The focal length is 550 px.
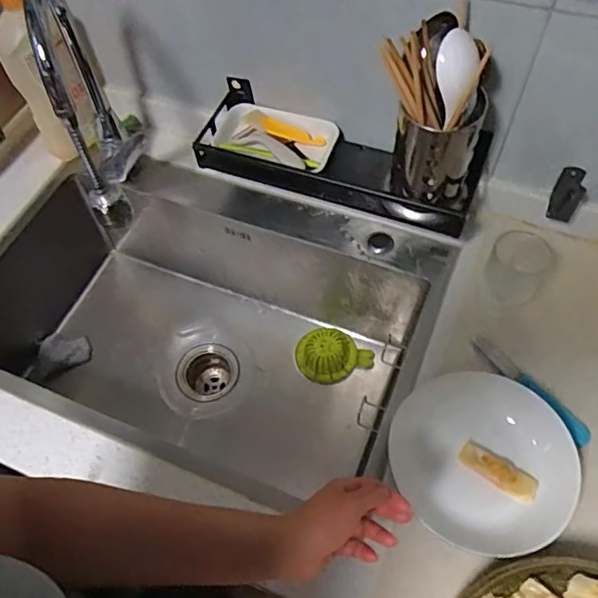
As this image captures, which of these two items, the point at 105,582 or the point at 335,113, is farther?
the point at 335,113

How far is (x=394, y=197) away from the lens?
73.6 cm

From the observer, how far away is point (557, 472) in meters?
0.590

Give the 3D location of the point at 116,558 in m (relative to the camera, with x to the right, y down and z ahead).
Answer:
(-0.142, 0.202, 0.422)

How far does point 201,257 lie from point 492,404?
1.828ft

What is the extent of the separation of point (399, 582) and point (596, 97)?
0.589 meters

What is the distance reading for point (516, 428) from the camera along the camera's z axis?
0.614 meters

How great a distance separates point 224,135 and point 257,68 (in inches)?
4.26

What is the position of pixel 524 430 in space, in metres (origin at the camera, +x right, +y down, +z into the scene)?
(0.246, 0.144, 0.609)

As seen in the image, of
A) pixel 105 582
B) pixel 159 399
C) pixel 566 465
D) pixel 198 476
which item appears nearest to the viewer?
pixel 105 582

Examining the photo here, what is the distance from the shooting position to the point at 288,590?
1.893ft

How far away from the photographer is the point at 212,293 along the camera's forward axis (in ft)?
3.333

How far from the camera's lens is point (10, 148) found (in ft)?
2.977

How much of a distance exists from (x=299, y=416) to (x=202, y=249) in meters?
0.332

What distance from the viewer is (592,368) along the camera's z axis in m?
0.699

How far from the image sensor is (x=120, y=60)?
0.895 meters

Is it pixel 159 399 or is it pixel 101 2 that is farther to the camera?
pixel 159 399

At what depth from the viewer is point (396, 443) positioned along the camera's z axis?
65.7 centimetres

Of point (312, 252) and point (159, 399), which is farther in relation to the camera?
point (159, 399)

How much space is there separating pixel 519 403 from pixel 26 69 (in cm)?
77.6

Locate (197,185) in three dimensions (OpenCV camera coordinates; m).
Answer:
(-0.164, -0.183, 0.882)

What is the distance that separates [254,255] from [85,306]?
1.109 ft

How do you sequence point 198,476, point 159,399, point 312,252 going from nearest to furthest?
point 198,476 → point 312,252 → point 159,399
